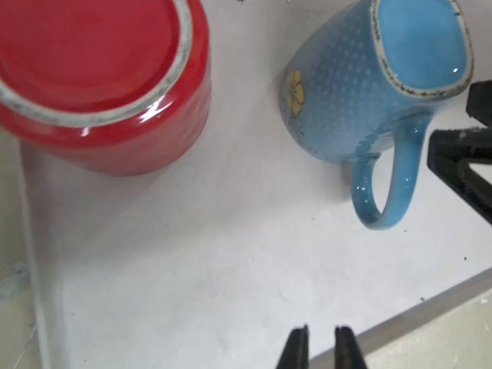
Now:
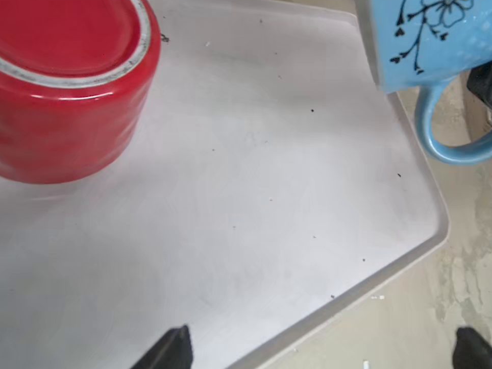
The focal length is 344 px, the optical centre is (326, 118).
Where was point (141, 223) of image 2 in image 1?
[218, 215]
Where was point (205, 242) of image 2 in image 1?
[283, 235]
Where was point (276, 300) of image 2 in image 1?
[357, 300]
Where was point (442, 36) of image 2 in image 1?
moved
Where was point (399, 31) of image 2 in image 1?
moved
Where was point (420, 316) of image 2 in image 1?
out of view
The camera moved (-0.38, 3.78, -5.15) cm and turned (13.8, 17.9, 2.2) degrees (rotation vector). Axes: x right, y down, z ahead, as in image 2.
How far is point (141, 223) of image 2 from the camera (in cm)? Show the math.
In image 1: (218, 215)
Lens distortion: small, but non-square pixels can throw off triangulation
Estimated depth ≈ 19.7 cm
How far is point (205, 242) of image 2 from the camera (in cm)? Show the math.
In image 1: (283, 235)
Lens distortion: small, but non-square pixels can throw off triangulation
Estimated depth ≈ 21.3 cm
